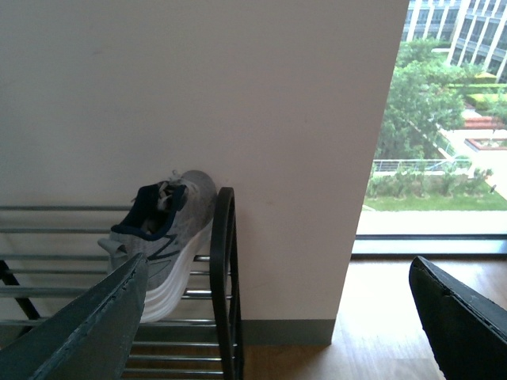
Lining the jaws up with the shoe rack seen at x=224, y=278 requires a translation of 46 mm to the left and 229 mm down.
